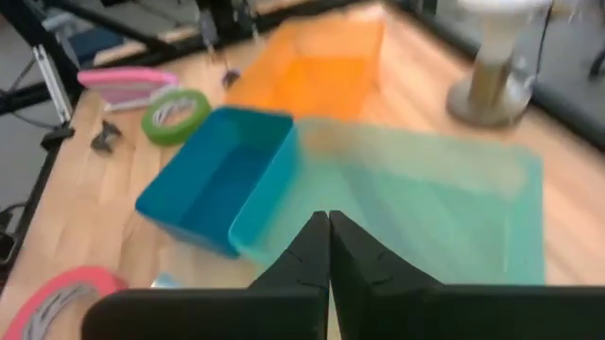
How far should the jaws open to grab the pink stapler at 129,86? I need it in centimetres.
~7.7 centimetres

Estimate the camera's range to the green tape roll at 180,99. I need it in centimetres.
~54.9 centimetres

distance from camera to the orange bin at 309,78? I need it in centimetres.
~55.4 centimetres

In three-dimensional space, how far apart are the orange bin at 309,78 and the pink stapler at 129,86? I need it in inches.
~13.1 inches

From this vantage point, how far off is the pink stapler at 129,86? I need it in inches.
~22.1 inches

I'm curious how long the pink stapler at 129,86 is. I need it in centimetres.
~15.3 centimetres

